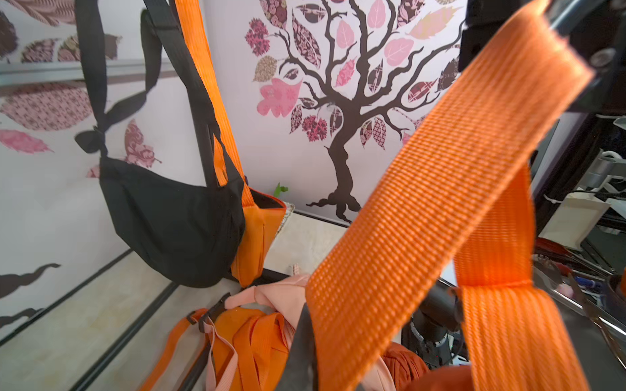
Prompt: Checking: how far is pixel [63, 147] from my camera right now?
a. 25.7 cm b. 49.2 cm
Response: b

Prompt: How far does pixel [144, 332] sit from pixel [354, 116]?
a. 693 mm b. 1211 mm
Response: a

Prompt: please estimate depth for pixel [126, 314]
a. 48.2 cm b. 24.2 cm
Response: a

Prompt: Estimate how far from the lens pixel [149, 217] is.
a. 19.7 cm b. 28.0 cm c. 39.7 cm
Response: c

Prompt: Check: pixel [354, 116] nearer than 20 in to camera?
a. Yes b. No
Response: b

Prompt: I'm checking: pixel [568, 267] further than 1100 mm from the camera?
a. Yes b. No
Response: b

